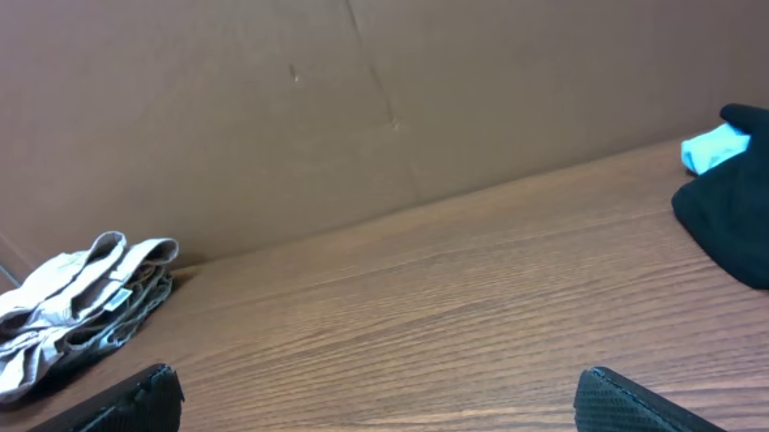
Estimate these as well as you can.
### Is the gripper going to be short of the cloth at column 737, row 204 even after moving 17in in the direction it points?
No.

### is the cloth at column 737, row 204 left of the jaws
No.

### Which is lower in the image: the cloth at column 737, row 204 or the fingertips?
The fingertips.

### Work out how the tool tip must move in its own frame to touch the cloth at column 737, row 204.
Right: 11.8in, down: 2.1in and forward: 10.3in.

